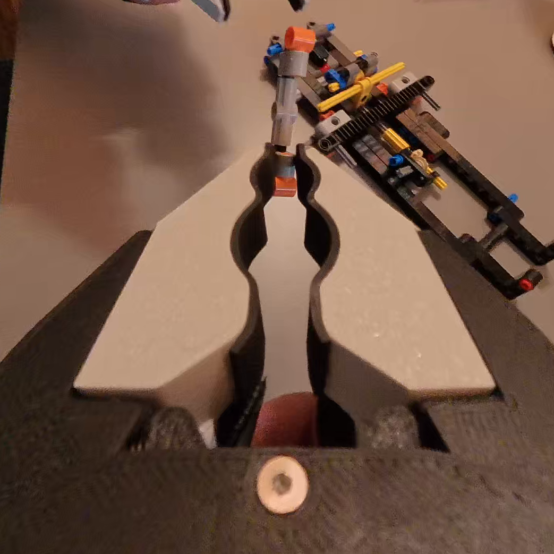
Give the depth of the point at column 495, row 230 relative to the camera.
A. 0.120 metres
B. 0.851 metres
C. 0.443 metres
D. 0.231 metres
D.
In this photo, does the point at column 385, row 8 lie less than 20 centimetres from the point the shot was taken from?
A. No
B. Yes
A.
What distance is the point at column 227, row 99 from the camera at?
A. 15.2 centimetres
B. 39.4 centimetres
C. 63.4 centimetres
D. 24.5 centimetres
D.
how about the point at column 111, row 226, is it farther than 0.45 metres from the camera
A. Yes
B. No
B.
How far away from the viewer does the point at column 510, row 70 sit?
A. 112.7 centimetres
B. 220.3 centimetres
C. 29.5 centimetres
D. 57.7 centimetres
C.
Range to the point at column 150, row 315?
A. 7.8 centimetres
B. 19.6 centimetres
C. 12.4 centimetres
A.
